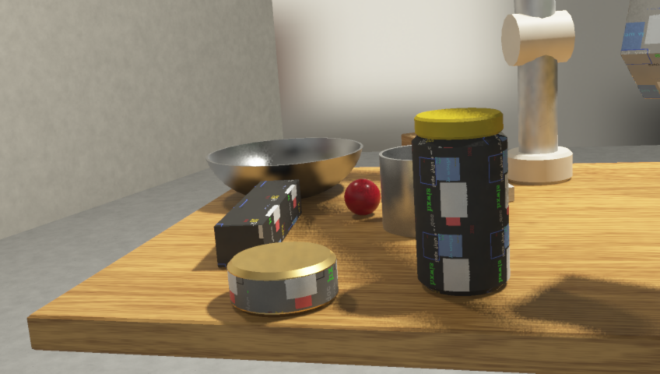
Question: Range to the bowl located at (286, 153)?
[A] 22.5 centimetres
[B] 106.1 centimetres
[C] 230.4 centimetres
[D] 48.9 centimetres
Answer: B

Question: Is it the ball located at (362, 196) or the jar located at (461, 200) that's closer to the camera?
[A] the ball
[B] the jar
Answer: B

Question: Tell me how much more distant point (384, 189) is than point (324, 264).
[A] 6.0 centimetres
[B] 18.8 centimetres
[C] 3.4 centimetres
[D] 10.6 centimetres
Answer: B

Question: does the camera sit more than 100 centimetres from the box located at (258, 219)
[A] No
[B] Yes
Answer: A

